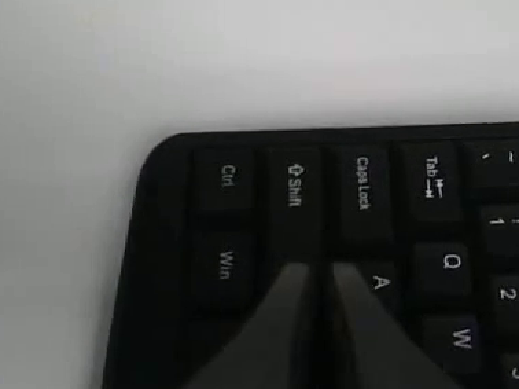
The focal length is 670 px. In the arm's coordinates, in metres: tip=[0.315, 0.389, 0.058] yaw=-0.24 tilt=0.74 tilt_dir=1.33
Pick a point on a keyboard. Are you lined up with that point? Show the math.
Keyboard: pixel (499, 239)
Spot straight below the gripper: (309, 379)
Offset right in the picture ≈ 0.049 m
Offset up in the picture ≈ 0.034 m
Picture right, in the arm's axes = (cos(yaw), sin(yaw)) = (cos(-0.24), sin(-0.24)) = (0.971, -0.238)
Picture up, in the arm's axes = (-sin(yaw), cos(yaw)) = (0.238, 0.971)
Move = offset right · picture right + offset up · picture up = 0.049 · (0.971, -0.238) + 0.034 · (0.238, 0.971) = (0.056, 0.021) m
Goal = tip + move = (0.315, 0.389) + (0.056, 0.021) = (0.371, 0.410) m
Distance to move = √(0.056² + 0.021²) = 0.060 m
Lined up (within 0.02 m)? 0.060 ≥ 0.02, so no
